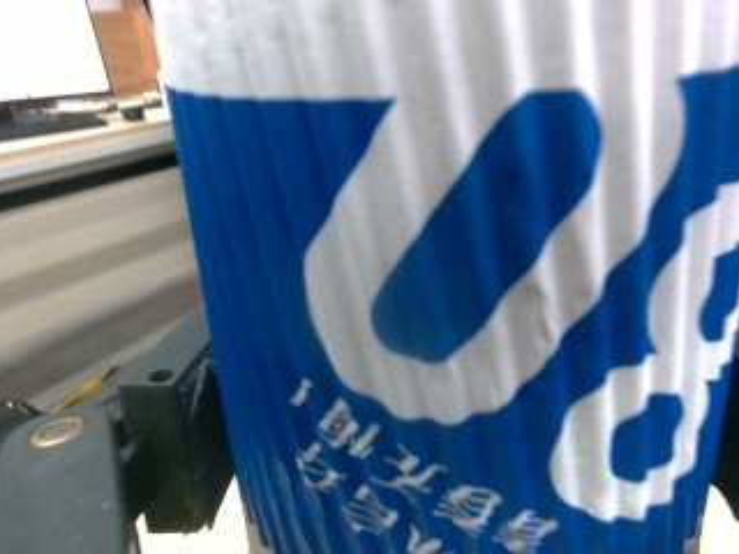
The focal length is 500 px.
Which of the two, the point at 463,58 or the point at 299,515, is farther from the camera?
the point at 299,515

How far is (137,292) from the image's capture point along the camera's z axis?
5.605 ft

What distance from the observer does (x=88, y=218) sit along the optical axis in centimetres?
152.7

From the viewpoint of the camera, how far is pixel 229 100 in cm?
4.7

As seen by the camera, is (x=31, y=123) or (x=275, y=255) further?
(x=31, y=123)

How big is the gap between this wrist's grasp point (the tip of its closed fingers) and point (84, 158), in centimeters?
132.3

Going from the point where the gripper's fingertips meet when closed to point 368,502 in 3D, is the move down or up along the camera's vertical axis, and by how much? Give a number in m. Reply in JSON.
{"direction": "down", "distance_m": 0.018}

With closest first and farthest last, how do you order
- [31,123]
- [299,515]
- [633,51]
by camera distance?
[633,51]
[299,515]
[31,123]

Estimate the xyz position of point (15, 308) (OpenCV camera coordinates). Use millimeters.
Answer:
(-957, 85, 1424)

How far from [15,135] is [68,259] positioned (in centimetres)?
35.7

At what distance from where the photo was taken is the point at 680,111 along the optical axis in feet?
0.14

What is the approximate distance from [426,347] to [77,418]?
0.05m

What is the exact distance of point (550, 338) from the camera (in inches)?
1.88

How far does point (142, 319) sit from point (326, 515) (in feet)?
6.48

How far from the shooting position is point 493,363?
0.05 meters

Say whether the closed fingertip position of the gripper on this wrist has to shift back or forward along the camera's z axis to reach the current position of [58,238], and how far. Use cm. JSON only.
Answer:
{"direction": "forward", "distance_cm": 136.3}

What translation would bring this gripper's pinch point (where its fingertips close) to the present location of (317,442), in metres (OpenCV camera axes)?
(-0.024, 0.011, -0.055)

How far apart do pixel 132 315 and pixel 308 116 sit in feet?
6.44

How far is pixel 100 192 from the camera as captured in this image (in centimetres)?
153.9

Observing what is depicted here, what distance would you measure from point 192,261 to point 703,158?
1.93 metres

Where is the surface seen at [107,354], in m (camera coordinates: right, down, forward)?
(-0.893, 0.265, 1.779)

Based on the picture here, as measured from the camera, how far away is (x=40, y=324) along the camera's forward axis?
1.49 metres

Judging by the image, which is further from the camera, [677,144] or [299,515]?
[299,515]

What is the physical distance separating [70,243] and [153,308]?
1.449ft

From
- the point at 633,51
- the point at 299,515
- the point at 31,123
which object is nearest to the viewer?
the point at 633,51

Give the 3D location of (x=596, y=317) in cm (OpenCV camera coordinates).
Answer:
(2.2, 0.4, 4.7)

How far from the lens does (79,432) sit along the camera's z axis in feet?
0.21
